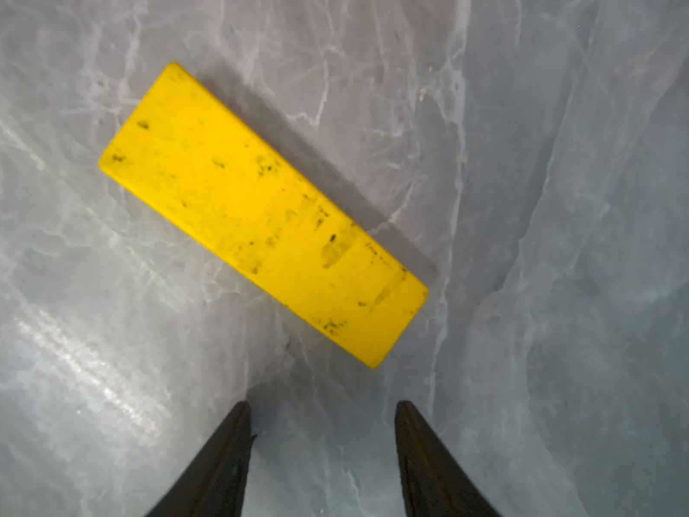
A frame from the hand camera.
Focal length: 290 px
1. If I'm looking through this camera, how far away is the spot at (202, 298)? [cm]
~8.7 centimetres
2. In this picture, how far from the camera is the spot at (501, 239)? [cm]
~11.5 centimetres
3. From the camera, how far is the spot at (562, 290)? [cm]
~12.8 centimetres
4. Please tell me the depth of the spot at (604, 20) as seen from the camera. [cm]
~11.3 centimetres
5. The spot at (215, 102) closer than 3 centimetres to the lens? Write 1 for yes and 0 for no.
0
